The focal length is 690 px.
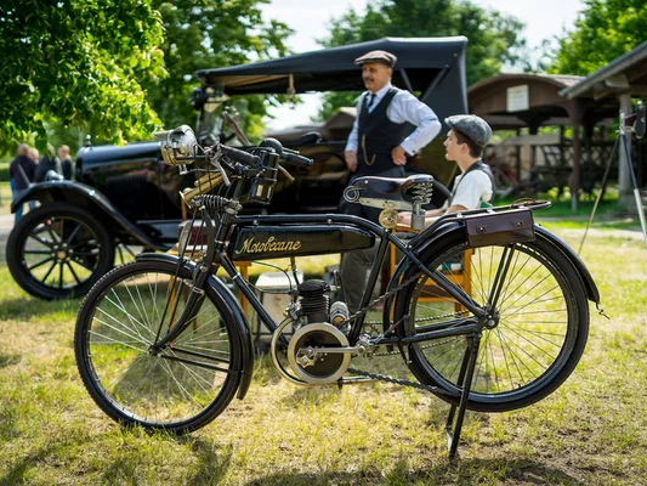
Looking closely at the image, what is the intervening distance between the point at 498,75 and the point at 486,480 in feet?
55.4

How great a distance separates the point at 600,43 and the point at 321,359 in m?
25.8

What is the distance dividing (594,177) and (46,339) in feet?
51.8

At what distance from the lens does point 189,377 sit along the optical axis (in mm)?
4321

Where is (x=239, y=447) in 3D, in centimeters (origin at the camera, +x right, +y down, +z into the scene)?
(-40, 98, 328)

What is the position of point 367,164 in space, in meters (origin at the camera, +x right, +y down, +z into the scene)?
(0.36, -0.64, 5.56)

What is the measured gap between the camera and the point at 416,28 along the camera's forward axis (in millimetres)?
38097

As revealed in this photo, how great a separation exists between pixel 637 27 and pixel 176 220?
2307cm

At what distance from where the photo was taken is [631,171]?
5106mm

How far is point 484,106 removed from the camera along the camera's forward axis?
19.9 meters

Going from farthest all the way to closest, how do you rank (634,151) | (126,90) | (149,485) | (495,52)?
1. (495,52)
2. (634,151)
3. (126,90)
4. (149,485)

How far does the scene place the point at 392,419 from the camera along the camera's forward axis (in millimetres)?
3593

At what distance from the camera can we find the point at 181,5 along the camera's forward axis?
588 inches

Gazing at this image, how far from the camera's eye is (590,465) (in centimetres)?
299

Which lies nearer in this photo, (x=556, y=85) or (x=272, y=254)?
(x=272, y=254)

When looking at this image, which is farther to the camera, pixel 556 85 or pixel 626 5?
pixel 626 5

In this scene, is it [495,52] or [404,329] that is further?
[495,52]

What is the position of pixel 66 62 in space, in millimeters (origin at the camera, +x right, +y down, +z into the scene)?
(-1848, -1295, 4957)

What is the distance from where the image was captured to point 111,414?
11.3 feet

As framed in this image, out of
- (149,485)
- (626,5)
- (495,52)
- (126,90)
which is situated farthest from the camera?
(495,52)

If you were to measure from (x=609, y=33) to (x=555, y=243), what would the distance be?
25584mm

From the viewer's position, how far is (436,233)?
10.4 ft

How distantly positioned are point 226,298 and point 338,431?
2.93ft
